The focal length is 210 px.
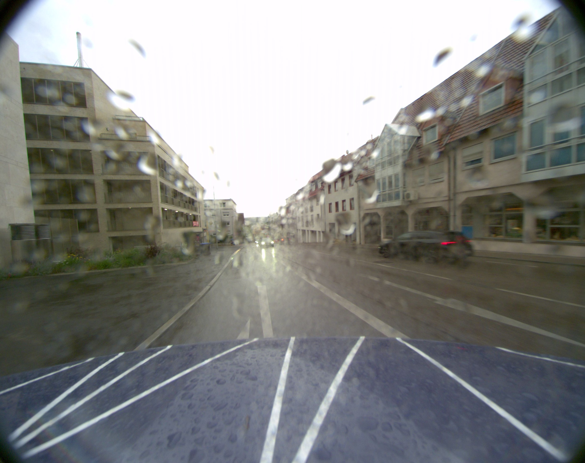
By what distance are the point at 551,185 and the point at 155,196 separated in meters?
29.0

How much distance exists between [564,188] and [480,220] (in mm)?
5123

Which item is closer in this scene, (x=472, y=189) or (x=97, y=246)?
(x=472, y=189)

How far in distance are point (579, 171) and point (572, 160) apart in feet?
1.70

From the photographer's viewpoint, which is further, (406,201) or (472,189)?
(406,201)

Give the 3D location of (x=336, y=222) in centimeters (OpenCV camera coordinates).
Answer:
(586, -151, 2807)

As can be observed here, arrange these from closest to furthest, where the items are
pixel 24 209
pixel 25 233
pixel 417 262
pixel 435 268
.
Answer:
pixel 435 268, pixel 417 262, pixel 25 233, pixel 24 209

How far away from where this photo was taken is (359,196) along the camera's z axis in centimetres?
2232

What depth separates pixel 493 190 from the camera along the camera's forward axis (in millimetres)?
11075

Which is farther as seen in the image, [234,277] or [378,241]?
[378,241]

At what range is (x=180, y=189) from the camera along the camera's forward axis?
2980 cm

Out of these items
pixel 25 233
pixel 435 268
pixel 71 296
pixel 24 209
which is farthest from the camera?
pixel 24 209

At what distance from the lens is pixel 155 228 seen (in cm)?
2192

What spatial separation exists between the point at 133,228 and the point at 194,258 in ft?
48.3

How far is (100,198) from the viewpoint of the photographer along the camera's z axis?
67.6ft

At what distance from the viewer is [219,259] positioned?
585 inches

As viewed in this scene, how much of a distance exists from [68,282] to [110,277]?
1.54 m

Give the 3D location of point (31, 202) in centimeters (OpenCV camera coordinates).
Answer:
(-1682, -199, 1317)

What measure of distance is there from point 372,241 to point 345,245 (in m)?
3.49

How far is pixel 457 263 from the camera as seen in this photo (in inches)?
302

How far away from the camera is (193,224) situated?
3672 centimetres

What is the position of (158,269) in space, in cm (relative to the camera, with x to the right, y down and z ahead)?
(-794, 208, 1207)

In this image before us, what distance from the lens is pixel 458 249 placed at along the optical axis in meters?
7.66
